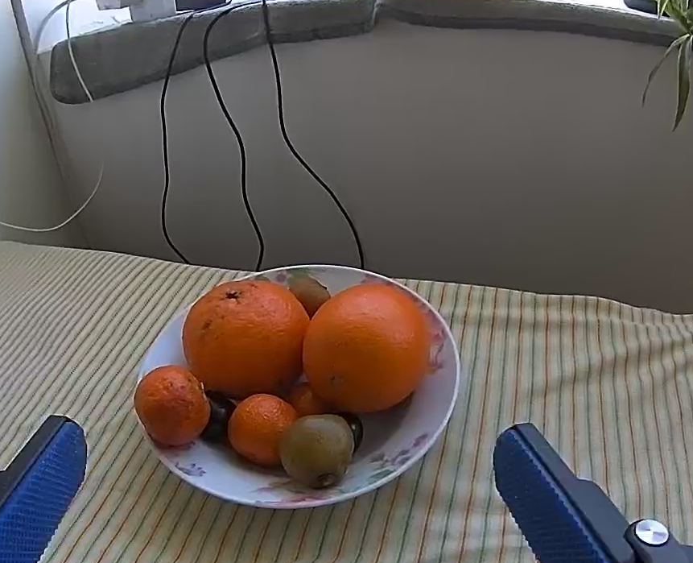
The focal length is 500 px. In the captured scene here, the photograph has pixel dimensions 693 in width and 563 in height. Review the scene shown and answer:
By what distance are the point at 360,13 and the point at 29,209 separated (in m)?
0.490

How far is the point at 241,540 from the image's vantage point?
21.3 cm

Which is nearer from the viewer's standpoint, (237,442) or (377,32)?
(237,442)

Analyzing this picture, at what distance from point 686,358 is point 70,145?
699 millimetres

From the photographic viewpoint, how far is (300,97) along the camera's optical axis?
1.515 ft

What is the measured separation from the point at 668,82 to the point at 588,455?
1.121 feet

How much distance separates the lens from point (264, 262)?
1.922 ft

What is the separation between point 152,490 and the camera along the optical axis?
0.777 feet

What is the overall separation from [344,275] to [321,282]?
0.017 meters

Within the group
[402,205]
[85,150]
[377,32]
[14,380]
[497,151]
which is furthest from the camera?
[85,150]

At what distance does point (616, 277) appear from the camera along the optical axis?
0.490 metres

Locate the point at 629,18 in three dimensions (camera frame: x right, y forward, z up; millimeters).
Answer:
(256, 341, 227)

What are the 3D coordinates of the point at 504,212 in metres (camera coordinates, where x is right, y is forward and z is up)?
(0.161, 0.485, 0.070)

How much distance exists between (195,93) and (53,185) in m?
0.292

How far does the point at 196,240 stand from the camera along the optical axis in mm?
585

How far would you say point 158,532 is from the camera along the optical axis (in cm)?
21.6

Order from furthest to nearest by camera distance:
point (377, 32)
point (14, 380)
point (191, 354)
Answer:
point (377, 32), point (14, 380), point (191, 354)

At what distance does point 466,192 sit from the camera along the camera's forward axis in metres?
0.484

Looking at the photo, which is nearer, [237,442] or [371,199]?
[237,442]

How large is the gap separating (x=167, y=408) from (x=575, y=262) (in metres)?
0.441

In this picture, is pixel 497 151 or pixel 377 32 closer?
pixel 377 32

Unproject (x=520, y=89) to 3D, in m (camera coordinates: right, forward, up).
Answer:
(0.161, 0.409, 0.172)

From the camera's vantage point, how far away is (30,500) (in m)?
0.072
